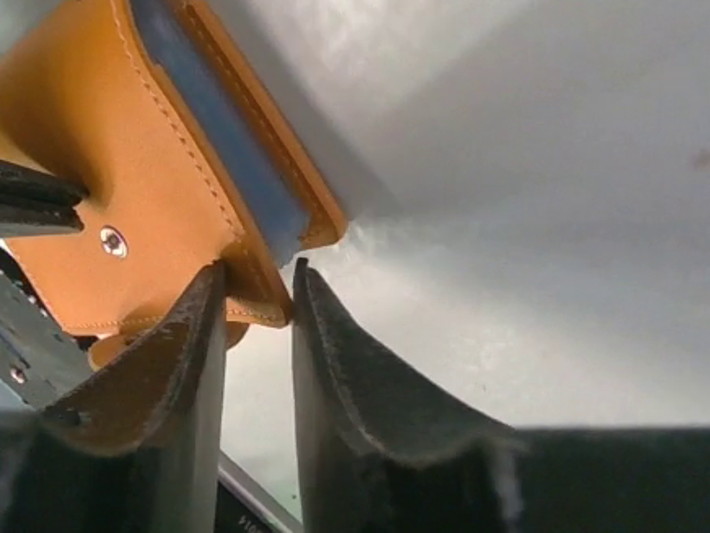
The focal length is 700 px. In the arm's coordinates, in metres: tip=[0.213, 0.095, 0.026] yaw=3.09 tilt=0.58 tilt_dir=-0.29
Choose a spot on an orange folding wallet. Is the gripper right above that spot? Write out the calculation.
Orange folding wallet: at (124, 103)
Spot straight below the gripper: (303, 224)
Gap right in the image: about -0.030 m
Gap up in the image: about 0.034 m
Image right, in the arm's axes = (cos(yaw), sin(yaw)) = (cos(3.09), sin(3.09)) = (-0.999, 0.052)
Image up, in the arm's axes = (-sin(yaw), cos(yaw)) = (-0.052, -0.999)
Move = gap right * image right + gap up * image up = -0.030 * (-0.999, 0.052) + 0.034 * (-0.052, -0.999) = (0.028, -0.036) m
Target = tip + move = (0.213, 0.095) + (0.028, -0.036) = (0.241, 0.059) m
Distance to move = sqrt(0.028^2 + (-0.036)^2) = 0.046 m
Lined up (within 0.02 m)? 0.046 >= 0.02, so no
